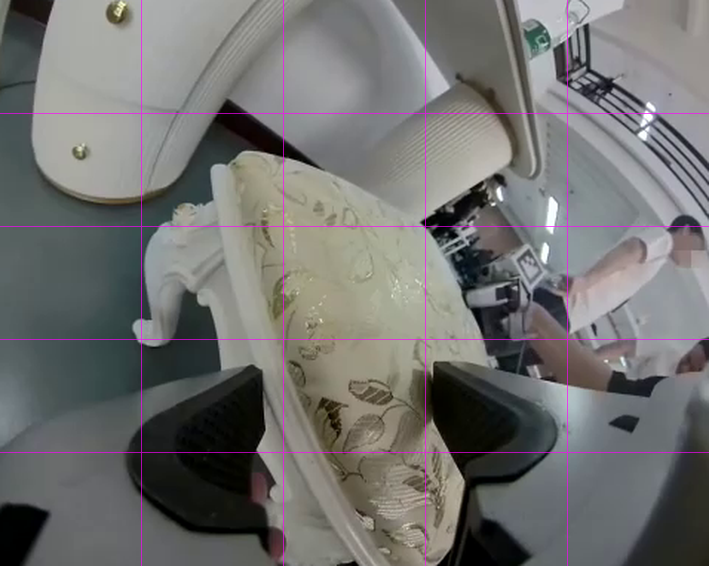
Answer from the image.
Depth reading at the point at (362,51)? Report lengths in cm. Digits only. 54.0
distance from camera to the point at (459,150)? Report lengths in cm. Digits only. 48.9
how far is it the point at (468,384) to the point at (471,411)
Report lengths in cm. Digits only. 1.2
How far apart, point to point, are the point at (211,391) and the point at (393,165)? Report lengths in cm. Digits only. 62.4
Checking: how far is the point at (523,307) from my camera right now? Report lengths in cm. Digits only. 31.4
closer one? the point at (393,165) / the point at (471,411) point at (471,411)
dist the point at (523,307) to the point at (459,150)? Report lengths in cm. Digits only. 41.8
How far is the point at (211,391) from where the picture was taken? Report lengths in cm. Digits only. 7.5
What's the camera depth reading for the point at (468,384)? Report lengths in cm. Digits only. 9.4
